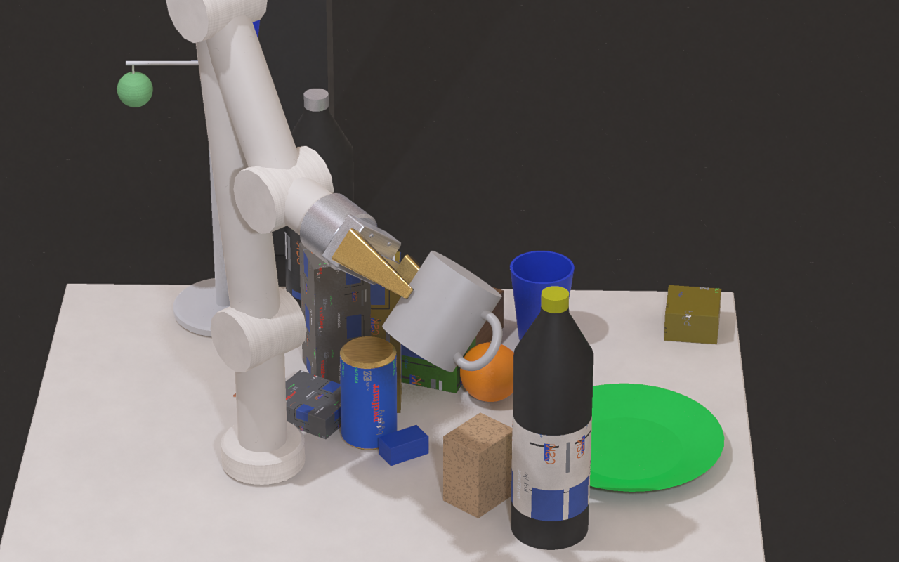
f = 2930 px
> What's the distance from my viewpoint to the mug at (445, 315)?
about 3.01 metres
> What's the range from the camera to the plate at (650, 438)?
about 3.47 metres
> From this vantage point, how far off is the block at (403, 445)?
about 3.42 metres
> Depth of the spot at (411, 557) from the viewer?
about 3.28 metres
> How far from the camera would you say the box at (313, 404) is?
about 3.49 metres
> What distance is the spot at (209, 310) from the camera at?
about 3.70 metres
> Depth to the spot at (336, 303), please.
about 3.52 metres
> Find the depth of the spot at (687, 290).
about 3.69 metres
